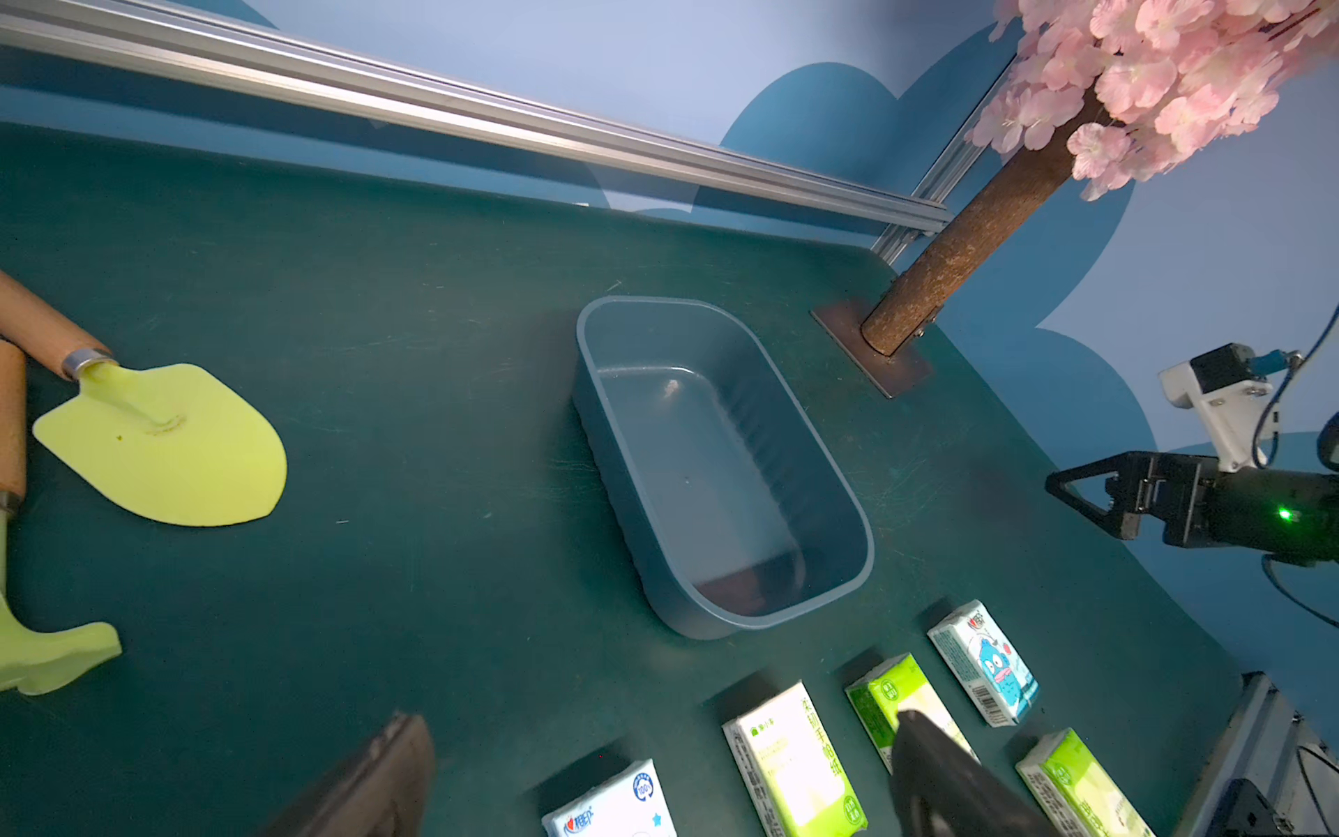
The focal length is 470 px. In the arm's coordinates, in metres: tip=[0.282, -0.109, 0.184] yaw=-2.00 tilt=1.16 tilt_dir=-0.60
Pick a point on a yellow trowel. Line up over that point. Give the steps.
Yellow trowel: pixel (164, 440)
Spot straight below the gripper: (529, 786)
Offset right in the image ≈ -0.201 m
Offset up in the image ≈ 0.128 m
Image right, in the arm's axes = (cos(yaw), sin(yaw)) = (cos(-2.00), sin(-2.00)) = (-0.416, -0.909)
Image up, in the arm's axes = (-sin(yaw), cos(yaw)) = (0.909, -0.416)
Move = offset right × image right + offset up × image up = -0.201 × (-0.416, -0.909) + 0.128 × (0.909, -0.416) = (0.200, 0.129) m
New position = tip + move = (0.282, -0.109) + (0.200, 0.129) = (0.482, 0.020) m
Length of the move = √(0.200² + 0.129²) = 0.238 m
Lined up before moving (within 0.02 m)? 0.238 ≥ 0.02, so no
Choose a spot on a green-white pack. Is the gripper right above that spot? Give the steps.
Green-white pack: pixel (806, 803)
Spot straight below the gripper: (529, 786)
Offset right in the image ≈ 0.140 m
Offset up in the image ≈ -0.006 m
Image right, in the arm's axes = (cos(yaw), sin(yaw)) = (cos(-2.00), sin(-2.00)) = (-0.416, -0.909)
Image up, in the arm's axes = (-sin(yaw), cos(yaw)) = (0.909, -0.416)
Move = offset right × image right + offset up × image up = 0.140 × (-0.416, -0.909) + (-0.006) × (0.909, -0.416) = (-0.064, -0.125) m
New position = tip + move = (0.282, -0.109) + (-0.064, -0.125) = (0.218, -0.234) m
Length of the move = √((-0.064)² + (-0.125)²) = 0.140 m
Lined up (within 0.02 m)? 0.140 ≥ 0.02, so no
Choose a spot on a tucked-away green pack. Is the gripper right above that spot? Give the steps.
Tucked-away green pack: pixel (895, 690)
Spot straight below the gripper: (529, 786)
Offset right in the image ≈ 0.220 m
Offset up in the image ≈ 0.050 m
Image right, in the arm's axes = (cos(yaw), sin(yaw)) = (cos(-2.00), sin(-2.00)) = (-0.416, -0.909)
Image up, in the arm's axes = (-sin(yaw), cos(yaw)) = (0.909, -0.416)
Move = offset right × image right + offset up × image up = 0.220 × (-0.416, -0.909) + 0.050 × (0.909, -0.416) = (-0.046, -0.221) m
New position = tip + move = (0.282, -0.109) + (-0.046, -0.221) = (0.236, -0.330) m
Length of the move = √((-0.046)² + (-0.221)²) = 0.226 m
Lined up (within 0.02 m)? 0.226 ≥ 0.02, so no
